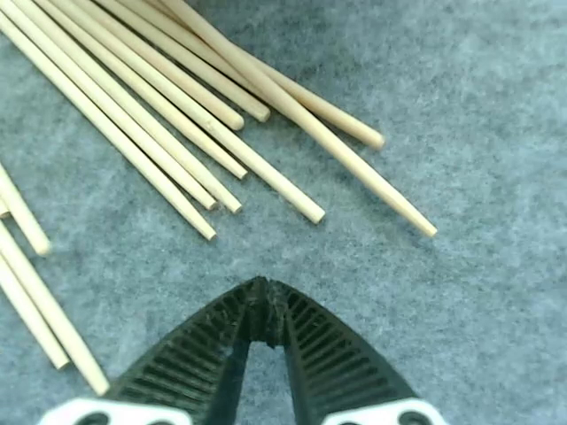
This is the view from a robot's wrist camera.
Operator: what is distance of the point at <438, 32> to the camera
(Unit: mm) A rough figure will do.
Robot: 150 mm
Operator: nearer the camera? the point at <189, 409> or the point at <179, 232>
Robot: the point at <189, 409>
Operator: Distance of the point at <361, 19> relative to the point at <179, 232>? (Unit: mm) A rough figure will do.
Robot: 106 mm
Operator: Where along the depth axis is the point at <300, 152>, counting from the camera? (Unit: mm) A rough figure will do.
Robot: 147 mm
